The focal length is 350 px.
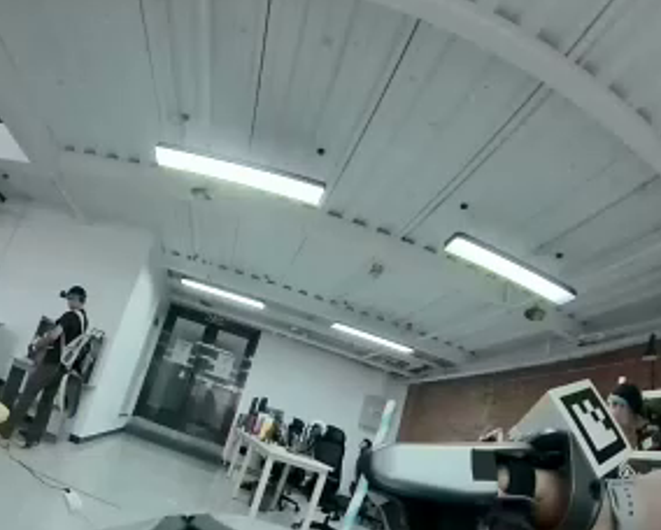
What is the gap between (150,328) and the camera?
4855 millimetres

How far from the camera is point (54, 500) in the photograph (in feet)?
4.76

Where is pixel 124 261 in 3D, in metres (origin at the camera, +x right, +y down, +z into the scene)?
(-2.495, -0.134, 3.902)

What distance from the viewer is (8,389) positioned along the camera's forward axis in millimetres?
2535

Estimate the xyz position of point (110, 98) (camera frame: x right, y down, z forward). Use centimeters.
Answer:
(-161.6, -145.3, 243.2)

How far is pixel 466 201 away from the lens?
9.808 feet

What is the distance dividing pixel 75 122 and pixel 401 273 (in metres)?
3.67

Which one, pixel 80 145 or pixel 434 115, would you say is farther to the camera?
pixel 80 145

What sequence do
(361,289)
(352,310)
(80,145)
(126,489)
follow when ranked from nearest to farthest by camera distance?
(126,489) < (80,145) < (361,289) < (352,310)

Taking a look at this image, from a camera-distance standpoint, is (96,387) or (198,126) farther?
(96,387)

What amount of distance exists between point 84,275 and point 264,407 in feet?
9.82

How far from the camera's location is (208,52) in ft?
6.32

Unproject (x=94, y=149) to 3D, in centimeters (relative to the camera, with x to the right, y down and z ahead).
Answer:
(-221.6, -129.0, 300.2)

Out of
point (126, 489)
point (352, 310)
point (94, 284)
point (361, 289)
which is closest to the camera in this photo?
point (126, 489)

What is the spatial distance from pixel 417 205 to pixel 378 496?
3107mm

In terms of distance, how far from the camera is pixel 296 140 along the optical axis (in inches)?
107.98

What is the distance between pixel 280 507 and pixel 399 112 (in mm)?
4247

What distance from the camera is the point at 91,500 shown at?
173.4 centimetres

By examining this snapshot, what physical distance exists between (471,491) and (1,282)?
5.11 m

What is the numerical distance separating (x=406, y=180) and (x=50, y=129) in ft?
10.68

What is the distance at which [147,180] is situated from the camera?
3145mm

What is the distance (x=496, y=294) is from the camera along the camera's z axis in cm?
394.5

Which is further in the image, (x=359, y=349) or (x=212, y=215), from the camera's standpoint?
(x=359, y=349)
